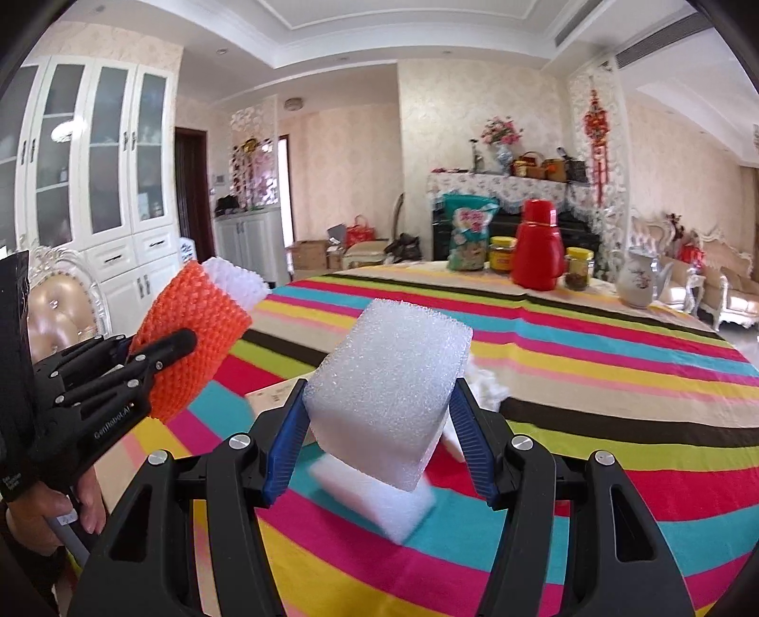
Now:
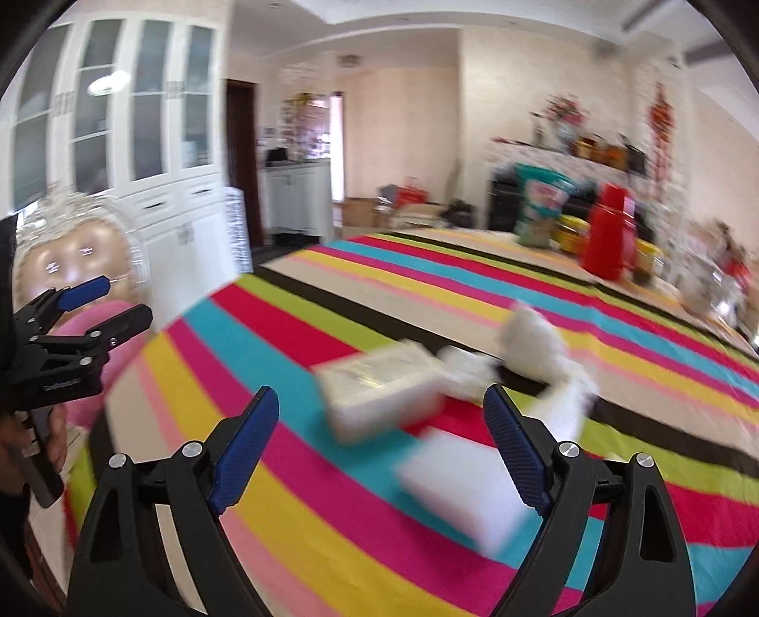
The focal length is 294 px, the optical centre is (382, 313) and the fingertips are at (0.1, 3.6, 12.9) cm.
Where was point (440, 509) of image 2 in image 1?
[348, 501]
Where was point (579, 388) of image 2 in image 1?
[481, 393]
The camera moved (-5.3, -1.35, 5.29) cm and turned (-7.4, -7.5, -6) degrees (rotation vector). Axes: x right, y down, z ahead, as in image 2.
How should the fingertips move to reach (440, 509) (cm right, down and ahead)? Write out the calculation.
Match in image 1: (348, 501)
Lens distortion: too large to triangulate
Depth by eye ≈ 15.7 cm
Right of the camera ≈ 3.8 cm
Down from the camera ≈ 12.7 cm
From the fingertips = (right, down, depth) − fingertips = (3.8, 12.7, 15.7) − (0.1, 3.6, 12.9) = (3.7, 9.1, 2.8) cm
If I closed now, would that point be between the fingertips? no
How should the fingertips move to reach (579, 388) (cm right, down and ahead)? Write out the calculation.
Match in image 1: (481, 393)
Lens distortion: too large to triangulate
Depth by eye ≈ 22.1 cm
Right of the camera ≈ 18.3 cm
Down from the camera ≈ 6.9 cm
From the fingertips = (right, down, depth) − fingertips = (18.3, 6.9, 22.1) − (0.1, 3.6, 12.9) = (18.2, 3.3, 9.2) cm
If I closed now, would that point be between the fingertips? no
